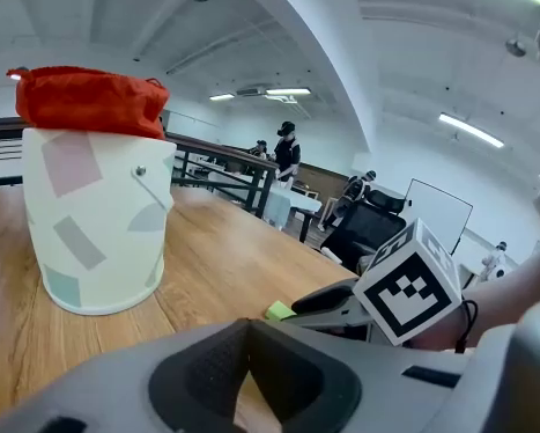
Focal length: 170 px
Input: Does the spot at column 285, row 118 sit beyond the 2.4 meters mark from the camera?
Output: yes
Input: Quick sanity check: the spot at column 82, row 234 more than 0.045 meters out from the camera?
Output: yes
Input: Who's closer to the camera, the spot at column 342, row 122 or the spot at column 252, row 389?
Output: the spot at column 252, row 389
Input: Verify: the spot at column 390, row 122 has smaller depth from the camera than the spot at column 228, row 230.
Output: no
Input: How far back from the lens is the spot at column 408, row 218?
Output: ~2.95 meters
